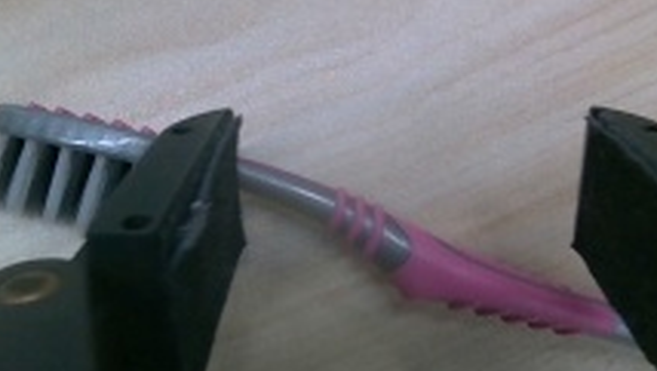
Which object has the greater depth, pixel (x=66, y=237) or pixel (x=204, y=213)? Reply in plain English.

Pixel (x=66, y=237) is farther.

Is pixel (x=428, y=302) more distant from the camera than 28 cm? True or false?

false

Please verify whether the lens is less than 5 cm from pixel (x=403, y=182). True or false?

false

What's the camera depth reading for pixel (x=406, y=84)? Reply in plain English.

Maybe 12.6 cm.

What's the depth to pixel (x=587, y=323)? Reply in plain English.

It's about 11.8 cm away.

